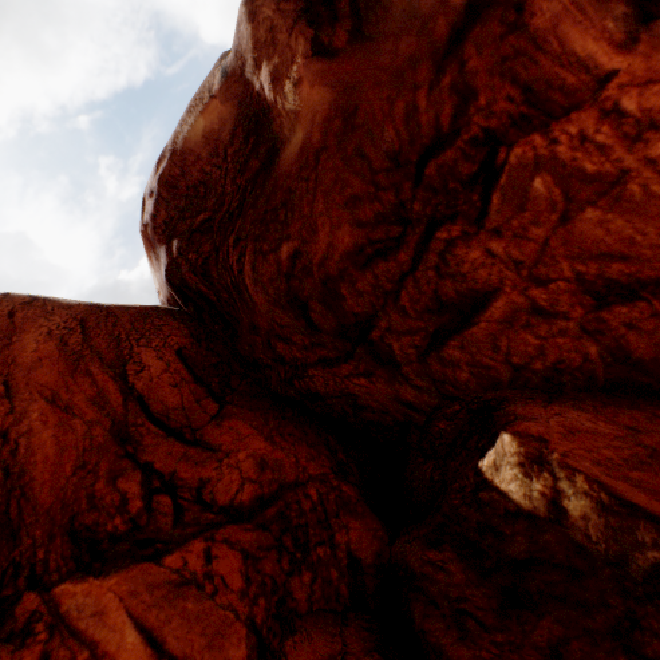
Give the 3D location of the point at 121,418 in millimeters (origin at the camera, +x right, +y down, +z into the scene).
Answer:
(-4246, 1761, 8622)

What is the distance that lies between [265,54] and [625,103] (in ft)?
22.4

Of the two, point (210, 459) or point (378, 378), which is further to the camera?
point (378, 378)

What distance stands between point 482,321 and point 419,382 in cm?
206

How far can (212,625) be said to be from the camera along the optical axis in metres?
6.06

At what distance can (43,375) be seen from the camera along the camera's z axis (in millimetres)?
8624

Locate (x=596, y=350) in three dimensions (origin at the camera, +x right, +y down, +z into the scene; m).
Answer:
(4.26, 0.29, 7.18)

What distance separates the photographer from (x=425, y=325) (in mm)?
8046

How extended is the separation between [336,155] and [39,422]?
7.44 metres

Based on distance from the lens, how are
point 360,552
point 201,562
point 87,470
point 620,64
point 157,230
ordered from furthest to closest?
point 157,230, point 360,552, point 87,470, point 201,562, point 620,64

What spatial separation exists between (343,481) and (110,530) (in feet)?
15.3

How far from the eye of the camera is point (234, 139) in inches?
413

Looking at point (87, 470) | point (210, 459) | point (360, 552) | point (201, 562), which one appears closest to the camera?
point (201, 562)

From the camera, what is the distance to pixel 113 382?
30.0 ft

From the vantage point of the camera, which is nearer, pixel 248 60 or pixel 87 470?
pixel 87 470

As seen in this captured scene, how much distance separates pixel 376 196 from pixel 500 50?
278cm

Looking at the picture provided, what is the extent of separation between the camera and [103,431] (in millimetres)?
8189

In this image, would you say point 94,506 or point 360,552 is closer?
point 94,506

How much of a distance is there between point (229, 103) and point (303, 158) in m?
3.20

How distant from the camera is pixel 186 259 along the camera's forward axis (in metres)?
11.6

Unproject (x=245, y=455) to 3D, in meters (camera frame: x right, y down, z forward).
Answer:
(-1.75, 2.55, 8.95)

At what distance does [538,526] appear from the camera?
18.8 ft

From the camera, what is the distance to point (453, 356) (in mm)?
8221
